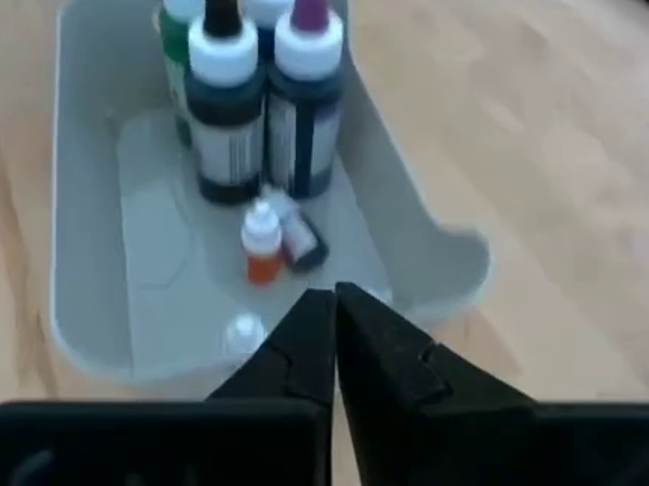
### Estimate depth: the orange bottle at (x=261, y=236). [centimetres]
20.8 centimetres

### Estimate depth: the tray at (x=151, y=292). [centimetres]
23.2 centimetres

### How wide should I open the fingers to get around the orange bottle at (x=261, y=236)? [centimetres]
1.6 centimetres

